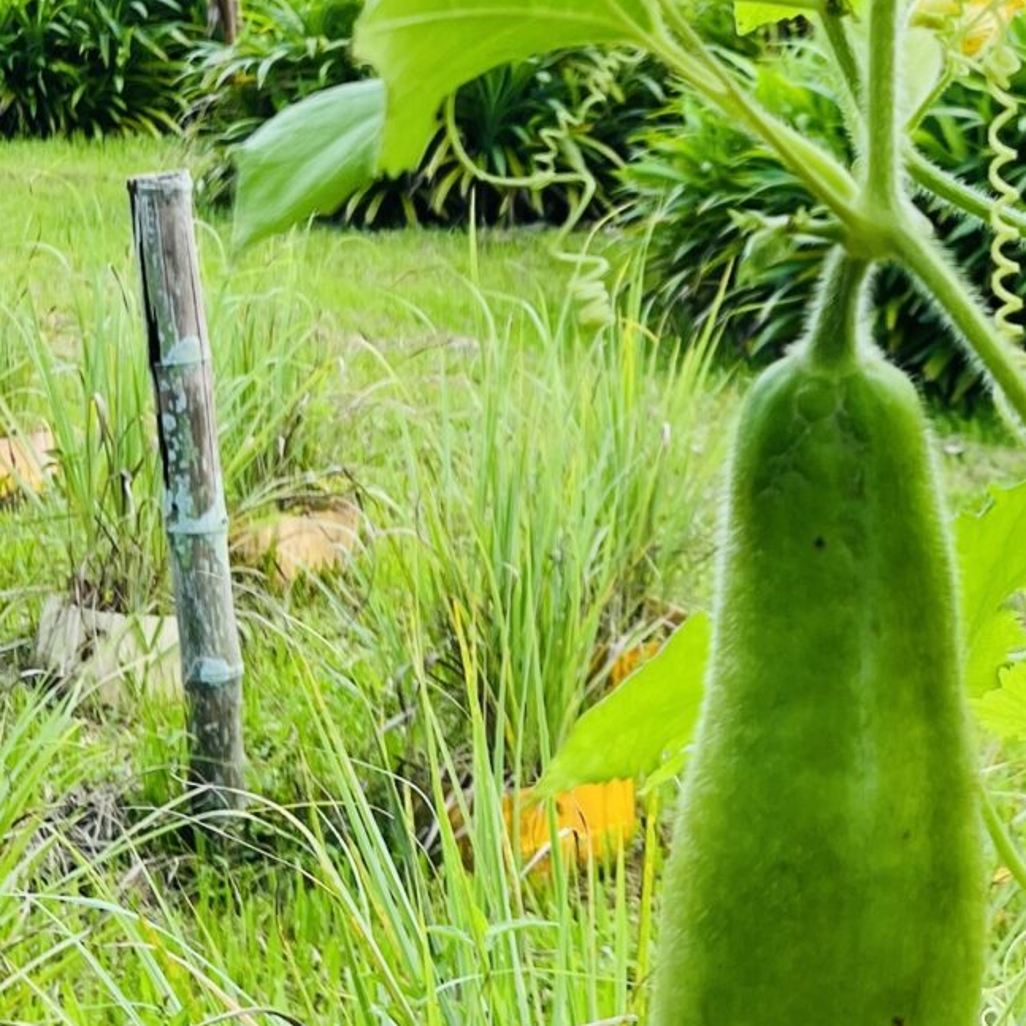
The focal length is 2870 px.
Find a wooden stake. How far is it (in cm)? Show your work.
Position in the image: (194, 492)
Edges: (162, 184), (227, 817)
Span in the image = √((227 - 162)² + (817 - 184)²) = 636 px
True span ≈ 75.8 cm
Distance = focal length · true span / span in the image = 2870 · 75.8 / 636 = 342.1 cm
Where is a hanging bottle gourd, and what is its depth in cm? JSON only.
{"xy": [819, 841], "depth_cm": 81.2}
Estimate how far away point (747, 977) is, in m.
0.814
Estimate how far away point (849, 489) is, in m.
0.848
